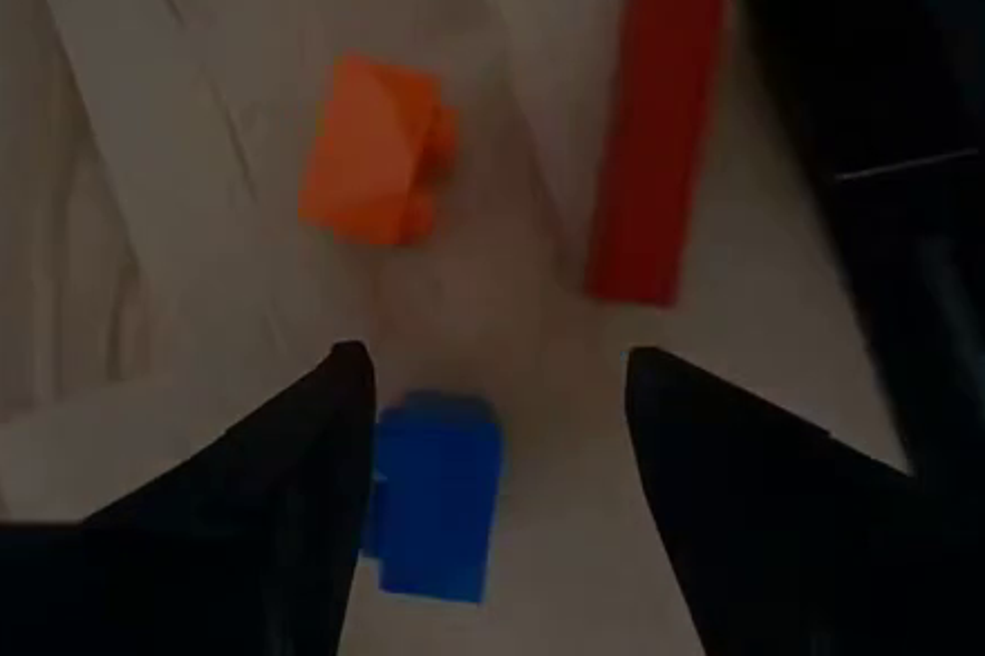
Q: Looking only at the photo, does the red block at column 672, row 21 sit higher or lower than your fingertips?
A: Higher.
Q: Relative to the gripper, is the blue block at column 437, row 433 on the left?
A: Yes
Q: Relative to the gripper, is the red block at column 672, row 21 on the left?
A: No
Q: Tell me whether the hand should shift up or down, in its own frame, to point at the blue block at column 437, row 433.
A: Down.
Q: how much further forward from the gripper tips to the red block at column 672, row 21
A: 55 mm.
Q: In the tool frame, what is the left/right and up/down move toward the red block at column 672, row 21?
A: 35 mm to the right, then 51 mm up.
